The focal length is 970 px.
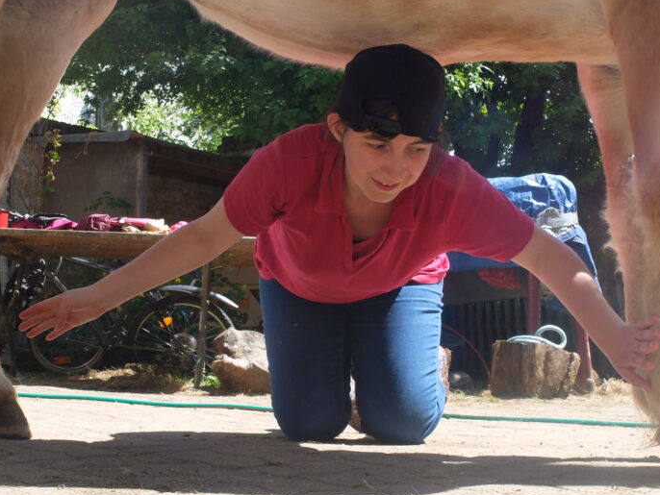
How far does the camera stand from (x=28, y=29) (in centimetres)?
312

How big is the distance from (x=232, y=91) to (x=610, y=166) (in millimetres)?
10271

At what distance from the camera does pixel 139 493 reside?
6.69ft

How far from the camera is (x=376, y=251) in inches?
114

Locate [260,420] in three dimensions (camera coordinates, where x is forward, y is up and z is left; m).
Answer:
(4.30, -0.76, 0.31)

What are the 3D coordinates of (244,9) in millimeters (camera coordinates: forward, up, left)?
(2850, 713, 254)

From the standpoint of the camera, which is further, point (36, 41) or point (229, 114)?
point (229, 114)

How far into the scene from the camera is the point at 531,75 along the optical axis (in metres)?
13.1

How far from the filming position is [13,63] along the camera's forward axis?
3106 millimetres

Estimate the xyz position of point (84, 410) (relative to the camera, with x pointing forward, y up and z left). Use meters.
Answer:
(4.39, -0.74, 1.11)

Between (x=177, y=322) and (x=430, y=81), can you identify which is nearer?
(x=430, y=81)

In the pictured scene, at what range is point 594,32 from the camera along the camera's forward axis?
271 centimetres

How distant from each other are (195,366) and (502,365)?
8.20ft

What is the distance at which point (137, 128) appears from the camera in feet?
123

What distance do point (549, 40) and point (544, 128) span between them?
11.6 meters

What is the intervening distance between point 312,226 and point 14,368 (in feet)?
19.5

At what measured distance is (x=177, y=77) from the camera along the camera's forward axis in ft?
43.3

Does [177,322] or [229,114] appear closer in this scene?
[177,322]

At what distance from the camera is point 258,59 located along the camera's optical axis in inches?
490

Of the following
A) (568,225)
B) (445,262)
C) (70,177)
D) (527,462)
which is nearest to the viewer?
(527,462)

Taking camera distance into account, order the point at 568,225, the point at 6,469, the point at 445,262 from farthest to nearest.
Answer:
the point at 568,225 → the point at 445,262 → the point at 6,469

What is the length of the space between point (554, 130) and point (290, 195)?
37.8 feet

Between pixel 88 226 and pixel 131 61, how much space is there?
619 cm
